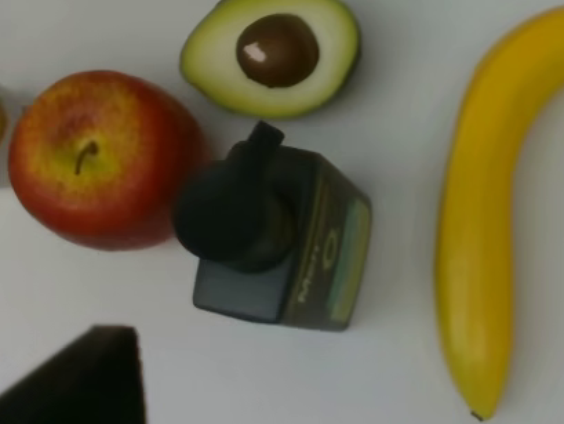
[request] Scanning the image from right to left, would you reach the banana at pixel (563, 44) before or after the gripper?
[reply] before
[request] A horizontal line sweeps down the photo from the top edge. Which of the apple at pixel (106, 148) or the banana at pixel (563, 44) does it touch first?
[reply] the banana
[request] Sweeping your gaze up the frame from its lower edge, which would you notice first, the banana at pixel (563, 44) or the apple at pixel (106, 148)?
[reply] the apple
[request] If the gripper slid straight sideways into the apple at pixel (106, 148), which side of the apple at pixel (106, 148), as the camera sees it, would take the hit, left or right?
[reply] right
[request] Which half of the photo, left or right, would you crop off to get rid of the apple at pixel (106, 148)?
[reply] left
